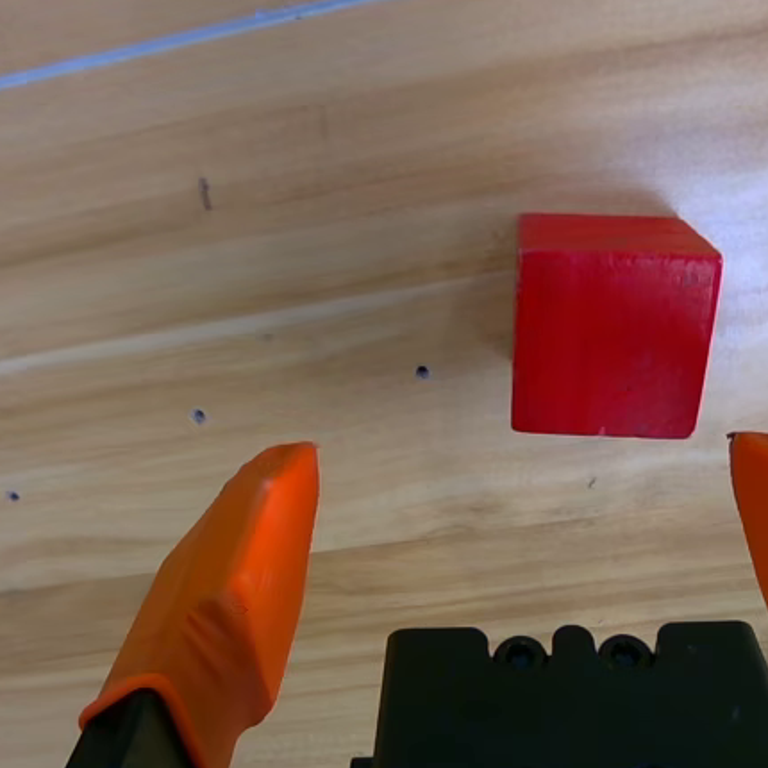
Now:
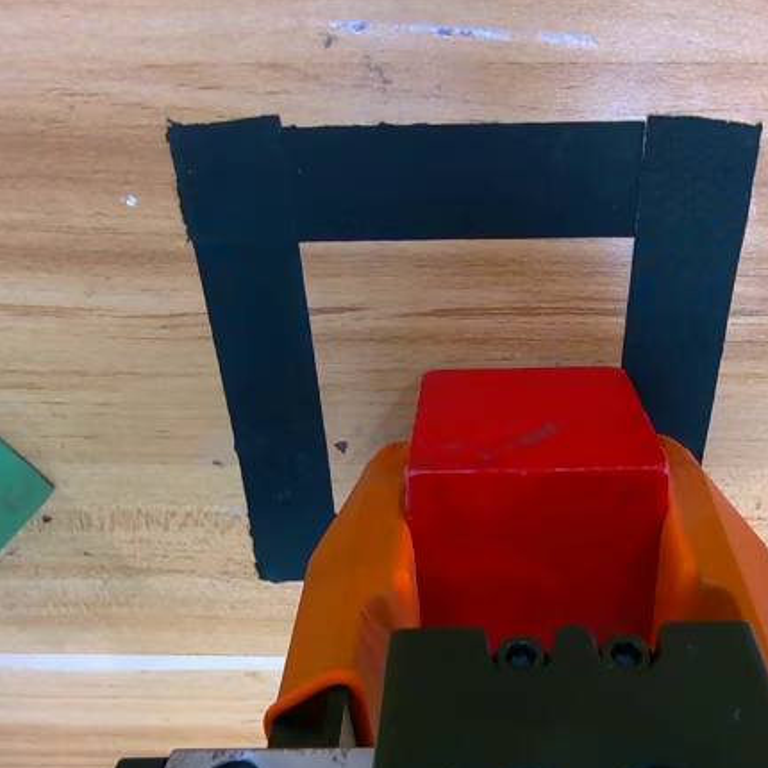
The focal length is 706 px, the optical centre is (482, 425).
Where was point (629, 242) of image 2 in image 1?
out of view
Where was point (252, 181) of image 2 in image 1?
out of view
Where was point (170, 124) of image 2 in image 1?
out of view
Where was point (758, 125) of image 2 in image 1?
out of view
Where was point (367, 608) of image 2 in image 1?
on the gripper
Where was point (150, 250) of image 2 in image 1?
out of view
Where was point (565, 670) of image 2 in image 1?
on the gripper
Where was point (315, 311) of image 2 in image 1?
out of view
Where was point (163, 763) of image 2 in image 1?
on the gripper
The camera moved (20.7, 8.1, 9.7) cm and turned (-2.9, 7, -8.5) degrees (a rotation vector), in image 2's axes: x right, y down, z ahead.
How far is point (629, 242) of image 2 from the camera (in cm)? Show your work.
Match in image 1: out of view, so can't triangulate
Depth by eye ≈ 13.0 cm
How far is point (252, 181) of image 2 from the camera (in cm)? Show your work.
Match in image 1: out of view, so can't triangulate
Depth by eye ≈ 12.5 cm
